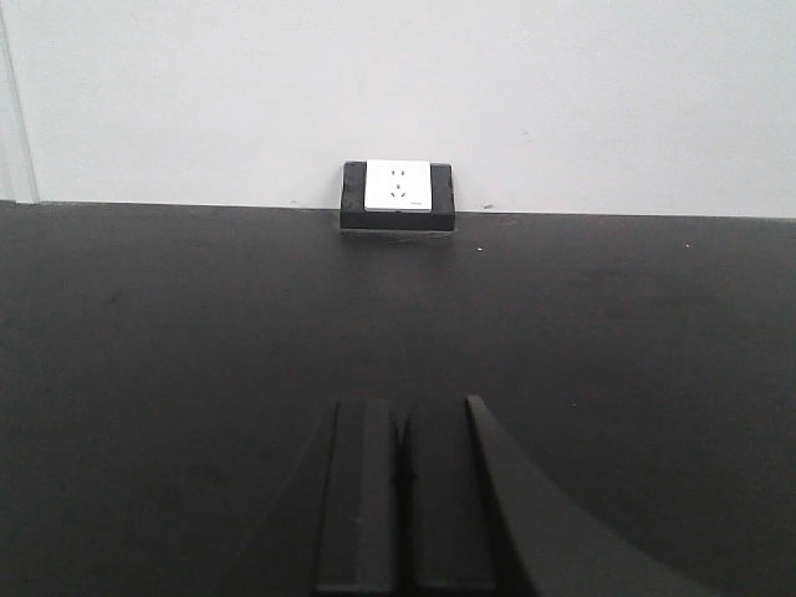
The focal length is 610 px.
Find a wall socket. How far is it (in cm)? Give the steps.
Pixel: (396, 183)
Opposite edges: (366, 185), (430, 185)
Apparent size = 430 - 366 = 64 px
Physical size ≈ 8.5 cm
Distance from the camera = focal length · physical size / apparent size = 610 · 8.5 / 64 = 81.0 cm
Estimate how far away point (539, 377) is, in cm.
47.5
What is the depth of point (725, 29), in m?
0.782
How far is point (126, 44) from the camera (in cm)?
78.2
